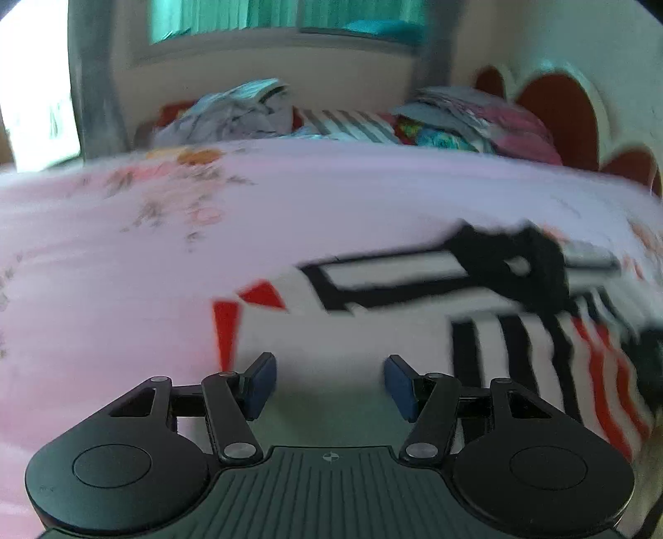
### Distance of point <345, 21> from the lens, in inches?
Roughly 52.5 inches from the viewpoint.

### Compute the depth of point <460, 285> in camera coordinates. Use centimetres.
Estimated at 21.3 centimetres.

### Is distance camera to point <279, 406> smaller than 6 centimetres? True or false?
False

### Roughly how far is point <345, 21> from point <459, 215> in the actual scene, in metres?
Roughly 1.835 metres in a straight line.

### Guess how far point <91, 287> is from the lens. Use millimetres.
Approximately 171 millimetres.

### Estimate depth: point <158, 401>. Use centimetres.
The depth is 7.6 centimetres.

